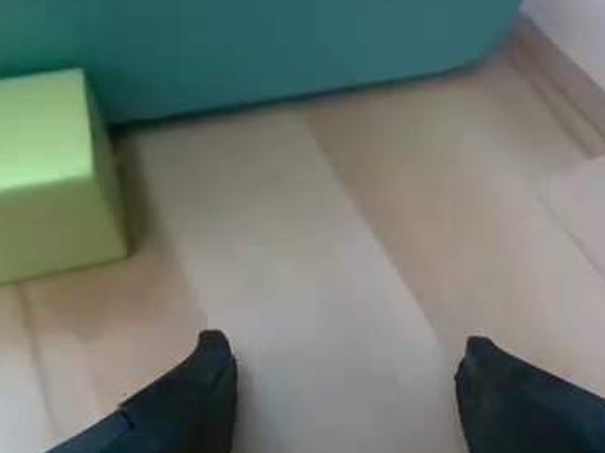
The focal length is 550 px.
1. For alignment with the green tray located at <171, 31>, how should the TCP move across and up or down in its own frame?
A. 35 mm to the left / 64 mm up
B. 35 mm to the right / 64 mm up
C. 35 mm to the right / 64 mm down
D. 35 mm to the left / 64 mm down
A
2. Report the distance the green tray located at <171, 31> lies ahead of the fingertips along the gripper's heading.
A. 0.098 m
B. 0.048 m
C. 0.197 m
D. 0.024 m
D
